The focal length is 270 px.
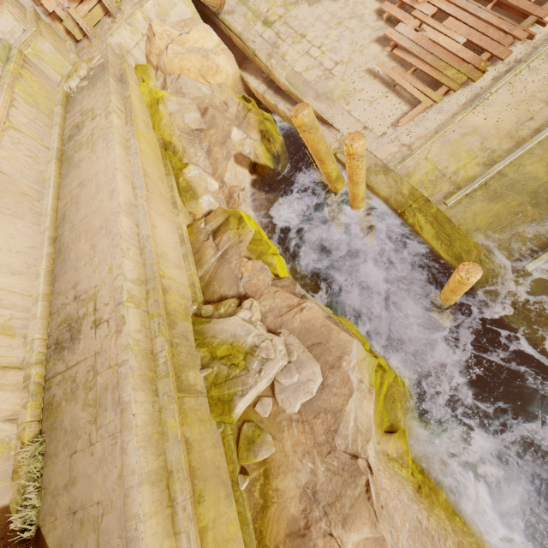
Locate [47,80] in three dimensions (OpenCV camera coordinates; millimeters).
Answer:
(-6370, -5431, 7707)

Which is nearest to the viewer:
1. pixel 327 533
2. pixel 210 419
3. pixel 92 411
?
pixel 327 533

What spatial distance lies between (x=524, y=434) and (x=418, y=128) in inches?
239

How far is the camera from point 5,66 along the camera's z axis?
6.68 metres

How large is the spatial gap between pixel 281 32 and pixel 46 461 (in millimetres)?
10739

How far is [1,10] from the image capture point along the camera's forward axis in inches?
278

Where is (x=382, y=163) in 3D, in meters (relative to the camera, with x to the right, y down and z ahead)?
(2.35, -2.41, 5.95)

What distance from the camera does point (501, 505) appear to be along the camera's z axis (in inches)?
155

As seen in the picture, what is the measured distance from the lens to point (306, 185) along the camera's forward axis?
7.87 metres

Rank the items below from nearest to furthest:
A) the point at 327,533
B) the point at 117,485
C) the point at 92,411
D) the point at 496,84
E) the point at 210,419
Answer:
the point at 117,485 → the point at 327,533 → the point at 92,411 → the point at 210,419 → the point at 496,84

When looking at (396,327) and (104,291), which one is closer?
(104,291)

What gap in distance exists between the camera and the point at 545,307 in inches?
167

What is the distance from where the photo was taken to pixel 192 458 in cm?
335

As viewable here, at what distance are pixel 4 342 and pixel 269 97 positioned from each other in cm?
827

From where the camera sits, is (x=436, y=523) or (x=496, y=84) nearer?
(x=436, y=523)

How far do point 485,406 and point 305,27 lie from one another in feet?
32.9

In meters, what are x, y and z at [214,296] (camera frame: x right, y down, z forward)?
(-1.13, 0.43, 5.21)

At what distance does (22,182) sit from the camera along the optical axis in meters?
5.38

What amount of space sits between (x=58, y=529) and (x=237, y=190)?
6640 mm

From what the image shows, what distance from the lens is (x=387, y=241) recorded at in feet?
21.1

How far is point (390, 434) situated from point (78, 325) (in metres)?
4.93

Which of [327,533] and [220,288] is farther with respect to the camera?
[220,288]

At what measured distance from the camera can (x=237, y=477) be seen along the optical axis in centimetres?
371
